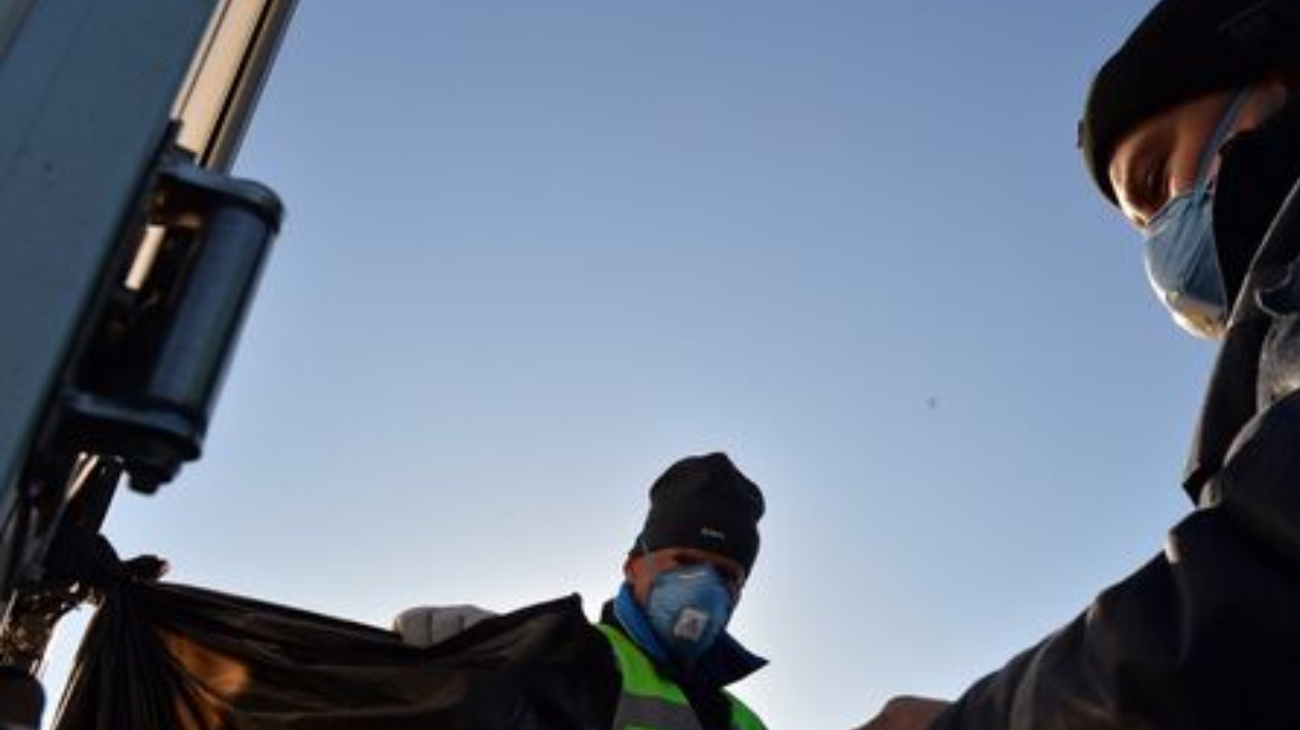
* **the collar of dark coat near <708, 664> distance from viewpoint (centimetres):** 399
